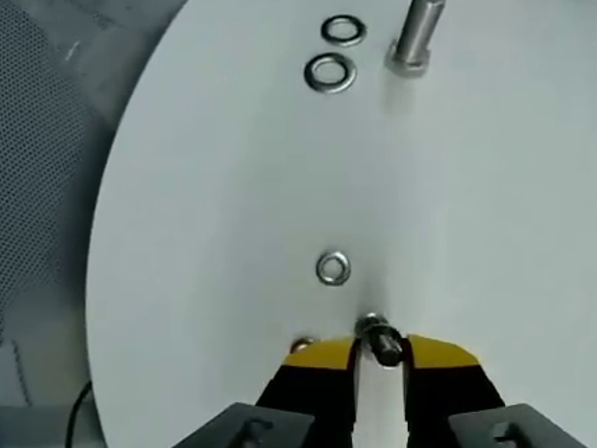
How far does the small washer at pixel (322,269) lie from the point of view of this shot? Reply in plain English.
From the lens, the small washer at pixel (322,269) is about 16.6 centimeters away.
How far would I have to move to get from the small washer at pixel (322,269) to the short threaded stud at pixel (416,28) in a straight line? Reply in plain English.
Measured in 3D, the distance from the small washer at pixel (322,269) to the short threaded stud at pixel (416,28) is 15.6 centimeters.
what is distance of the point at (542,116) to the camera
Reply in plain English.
The z-distance from the camera to the point at (542,116) is 16.3 centimeters.
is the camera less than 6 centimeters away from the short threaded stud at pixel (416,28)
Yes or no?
no
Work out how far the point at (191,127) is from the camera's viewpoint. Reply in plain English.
In this image, the depth of the point at (191,127) is roughly 19.3 centimeters.
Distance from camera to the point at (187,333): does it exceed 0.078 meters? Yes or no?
yes
